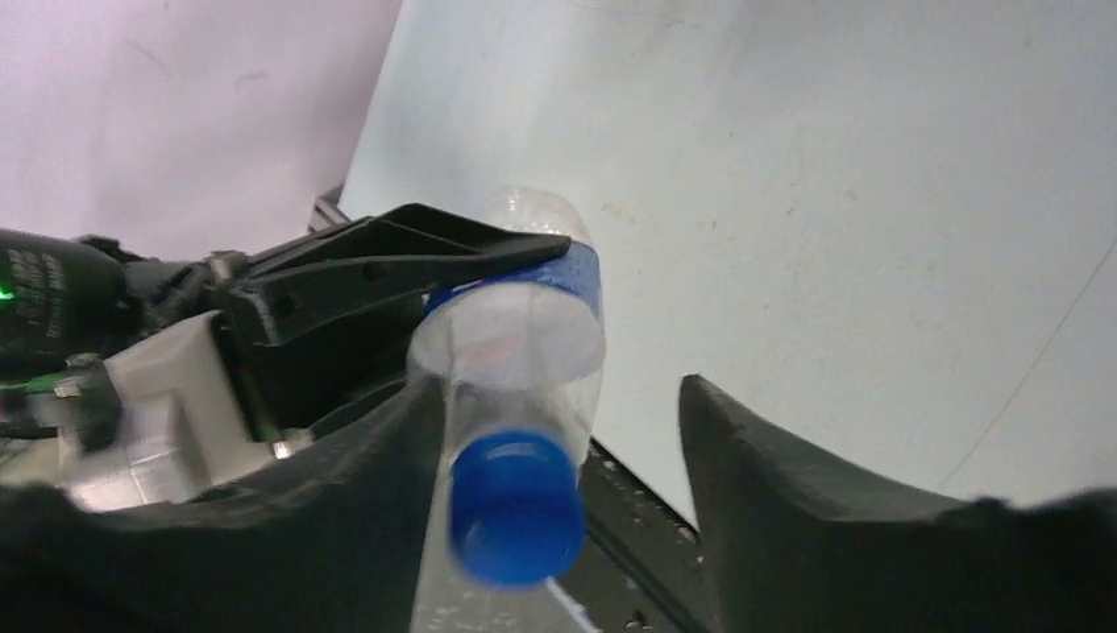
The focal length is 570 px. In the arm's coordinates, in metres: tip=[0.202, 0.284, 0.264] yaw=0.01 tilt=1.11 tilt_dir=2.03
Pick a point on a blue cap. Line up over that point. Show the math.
Blue cap: pixel (518, 517)
Where the gripper would land: (844, 363)
Error right in the picture ~ 0.014 m, ignoring height (the point only appears left of the landing spot because of the viewpoint)
Error up in the picture ~ -0.025 m
Picture right, in the arm's axes = (cos(yaw), sin(yaw)) = (cos(0.01), sin(0.01)) = (1.000, 0.010)
Picture up, in the arm's axes = (-sin(yaw), cos(yaw)) = (-0.010, 1.000)
Move = error right * picture right + error up * picture up = 0.014 * (1.000, 0.010) + (-0.025) * (-0.010, 1.000) = (0.014, -0.025) m
Goal = tip + move = (0.202, 0.284) + (0.014, -0.025) = (0.216, 0.259) m
Distance to move = sqrt(0.014**2 + (-0.025)**2) = 0.029 m
Lined up before moving (within 0.02 m)? 0.029 >= 0.02, so no
